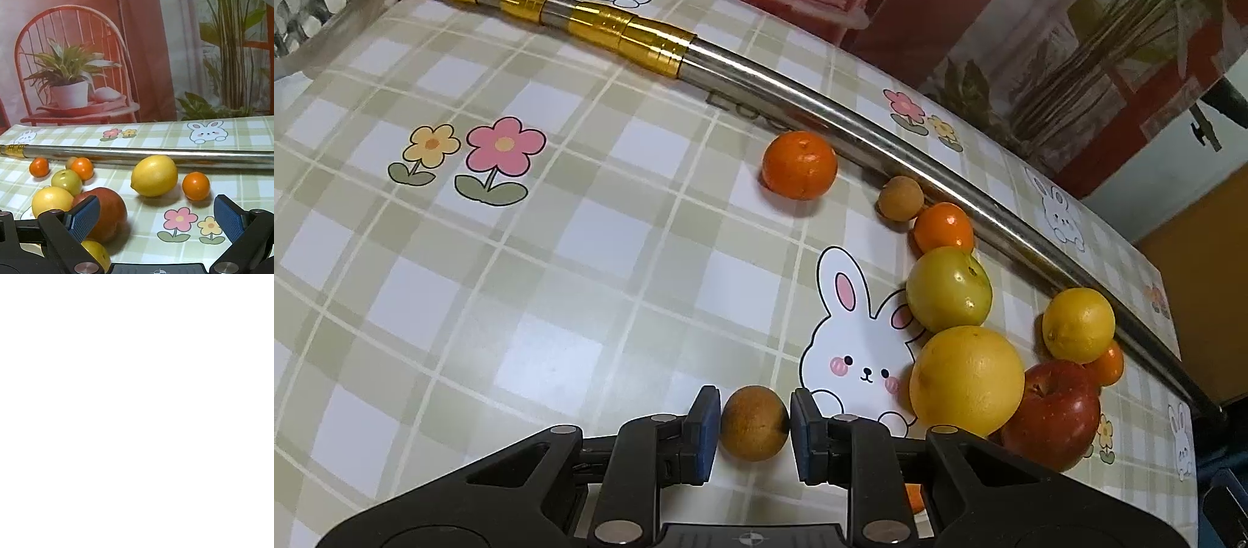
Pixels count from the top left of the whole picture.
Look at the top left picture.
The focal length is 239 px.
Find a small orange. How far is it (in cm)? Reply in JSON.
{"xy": [196, 186], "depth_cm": 29.3}
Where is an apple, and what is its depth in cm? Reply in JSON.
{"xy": [107, 214], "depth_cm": 25.0}
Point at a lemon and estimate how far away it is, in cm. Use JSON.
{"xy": [154, 175], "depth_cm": 30.1}
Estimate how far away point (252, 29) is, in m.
0.551
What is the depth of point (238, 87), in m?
0.644
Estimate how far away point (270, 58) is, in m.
0.580
